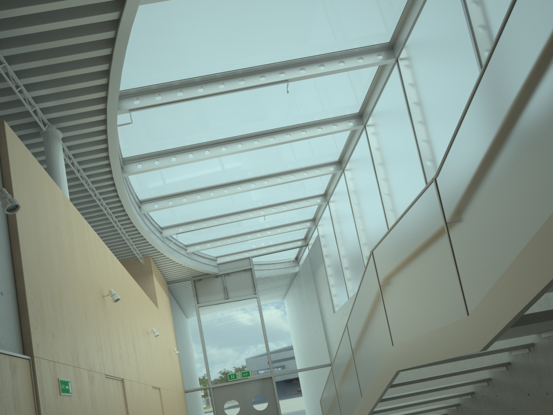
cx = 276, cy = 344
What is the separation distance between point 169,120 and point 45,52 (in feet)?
8.34

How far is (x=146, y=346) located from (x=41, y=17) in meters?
5.46

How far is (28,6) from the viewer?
418 cm

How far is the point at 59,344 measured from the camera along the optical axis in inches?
169

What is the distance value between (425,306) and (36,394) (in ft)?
10.5

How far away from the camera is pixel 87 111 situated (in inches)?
227

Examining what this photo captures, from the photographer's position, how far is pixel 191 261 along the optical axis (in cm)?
1332

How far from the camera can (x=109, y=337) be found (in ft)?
20.2

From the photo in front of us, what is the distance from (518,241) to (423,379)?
2.91 meters

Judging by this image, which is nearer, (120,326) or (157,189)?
(120,326)

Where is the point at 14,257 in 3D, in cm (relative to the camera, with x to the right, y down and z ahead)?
(-215, -72, 377)

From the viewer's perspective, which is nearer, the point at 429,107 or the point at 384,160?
the point at 429,107

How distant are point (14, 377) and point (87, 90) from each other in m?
3.92

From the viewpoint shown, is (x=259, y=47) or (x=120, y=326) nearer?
(x=259, y=47)

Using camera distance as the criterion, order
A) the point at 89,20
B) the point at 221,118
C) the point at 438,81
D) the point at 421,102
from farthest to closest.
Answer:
the point at 221,118, the point at 421,102, the point at 438,81, the point at 89,20

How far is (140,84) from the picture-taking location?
20.4ft

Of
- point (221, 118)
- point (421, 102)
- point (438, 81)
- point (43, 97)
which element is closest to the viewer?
point (43, 97)

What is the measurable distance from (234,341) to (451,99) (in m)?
10.1

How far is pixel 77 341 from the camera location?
4.82m

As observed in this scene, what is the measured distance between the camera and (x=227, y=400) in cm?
1439

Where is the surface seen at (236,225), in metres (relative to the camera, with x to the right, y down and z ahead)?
(-1.10, -3.25, 12.51)

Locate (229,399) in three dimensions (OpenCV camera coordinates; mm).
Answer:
(-1467, 1699, 14404)

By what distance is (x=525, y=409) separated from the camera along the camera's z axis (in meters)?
5.16
